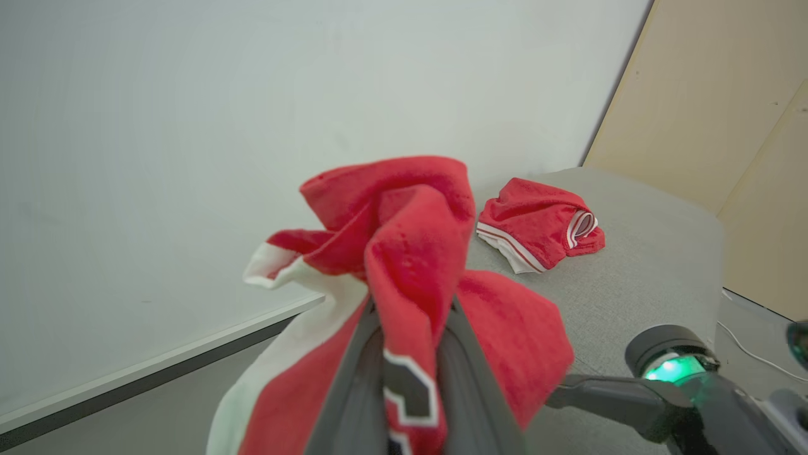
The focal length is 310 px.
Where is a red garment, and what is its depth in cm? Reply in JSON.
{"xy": [537, 223], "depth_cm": 44.4}
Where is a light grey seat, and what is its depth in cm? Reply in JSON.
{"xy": [635, 286], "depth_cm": 45.2}
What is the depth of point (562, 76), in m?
1.00
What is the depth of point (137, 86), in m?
0.35
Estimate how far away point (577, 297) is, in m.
0.42
